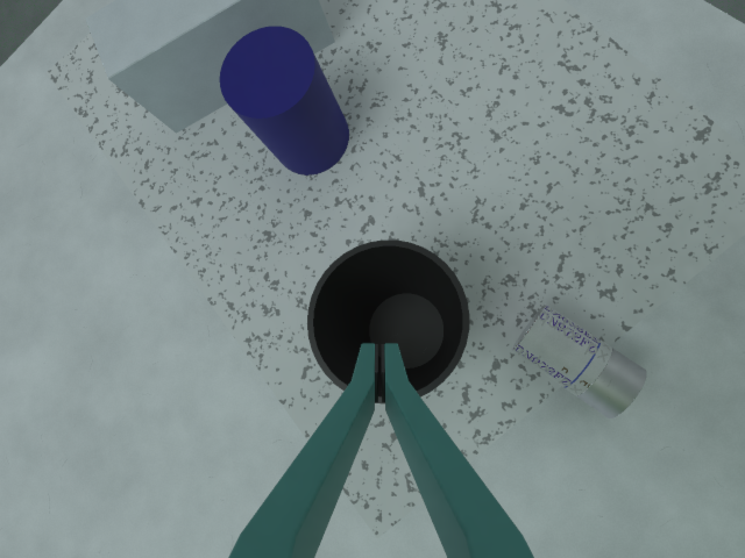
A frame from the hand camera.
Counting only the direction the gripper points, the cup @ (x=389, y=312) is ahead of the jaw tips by 12.9 cm.
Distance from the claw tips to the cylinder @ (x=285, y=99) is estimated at 15.8 cm.
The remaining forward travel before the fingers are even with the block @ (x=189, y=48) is 16.4 cm.
